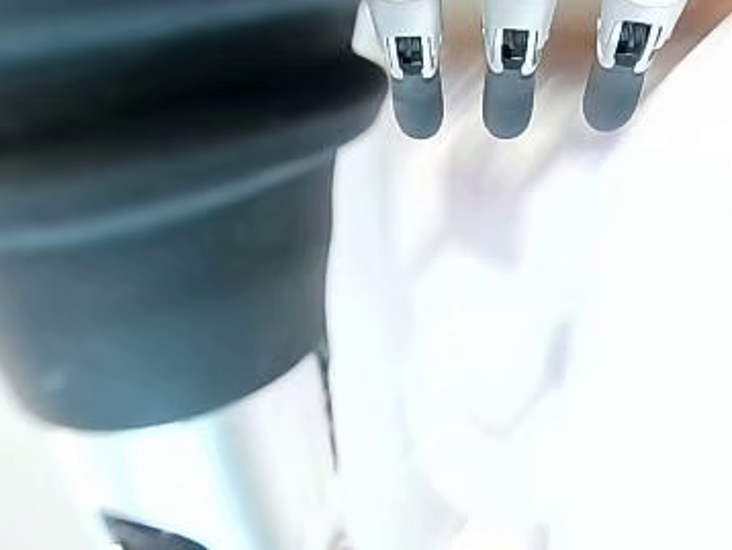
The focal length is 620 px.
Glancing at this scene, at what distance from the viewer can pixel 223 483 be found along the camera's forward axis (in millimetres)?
75

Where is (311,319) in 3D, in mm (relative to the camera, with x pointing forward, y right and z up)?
(73, -6, -5)

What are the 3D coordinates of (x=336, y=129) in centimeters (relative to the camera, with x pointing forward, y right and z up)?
(6.2, -0.3, 1.4)

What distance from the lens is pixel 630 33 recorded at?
5.20 inches

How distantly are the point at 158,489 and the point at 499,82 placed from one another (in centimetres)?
12.8

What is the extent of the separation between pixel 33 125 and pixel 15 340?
2.3cm

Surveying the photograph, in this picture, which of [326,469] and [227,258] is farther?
[326,469]

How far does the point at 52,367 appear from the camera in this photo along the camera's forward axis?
6.6cm

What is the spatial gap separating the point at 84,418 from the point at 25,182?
28 mm

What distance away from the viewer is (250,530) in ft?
0.268

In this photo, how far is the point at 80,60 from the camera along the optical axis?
2.00 inches

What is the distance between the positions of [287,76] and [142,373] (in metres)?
0.033

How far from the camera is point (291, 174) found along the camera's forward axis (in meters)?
0.062

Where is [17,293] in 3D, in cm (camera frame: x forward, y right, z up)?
(6.2, -3.1, -0.2)

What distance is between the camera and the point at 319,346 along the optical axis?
8.1cm

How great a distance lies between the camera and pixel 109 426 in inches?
2.74

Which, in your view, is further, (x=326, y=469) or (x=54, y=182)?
(x=326, y=469)

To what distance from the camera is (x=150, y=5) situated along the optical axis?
48 mm
